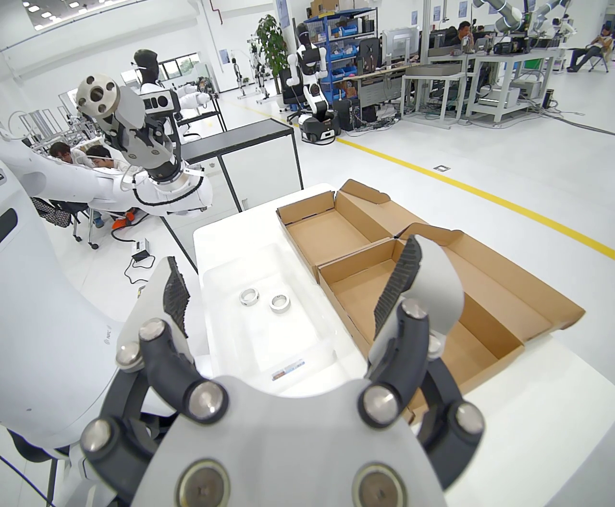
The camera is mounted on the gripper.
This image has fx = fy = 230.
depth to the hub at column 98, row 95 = 274 mm
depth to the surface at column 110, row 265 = 2051 mm
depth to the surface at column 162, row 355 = 69 mm
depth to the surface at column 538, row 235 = 1497 mm
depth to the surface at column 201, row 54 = 5131 mm
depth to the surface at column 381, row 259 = 598 mm
